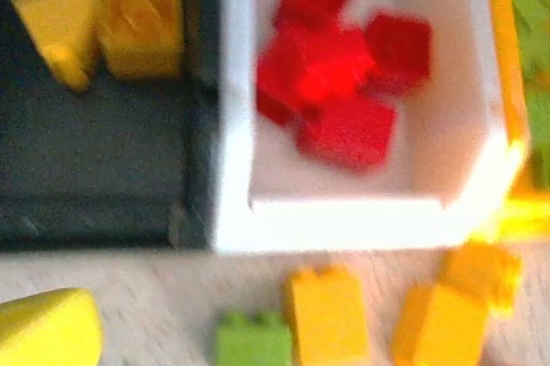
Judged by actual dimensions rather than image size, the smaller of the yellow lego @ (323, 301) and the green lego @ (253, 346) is the green lego.
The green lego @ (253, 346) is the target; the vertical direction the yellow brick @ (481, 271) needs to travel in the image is down.
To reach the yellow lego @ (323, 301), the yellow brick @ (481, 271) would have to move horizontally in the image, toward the left.
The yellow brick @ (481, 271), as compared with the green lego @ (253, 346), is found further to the right in the image.
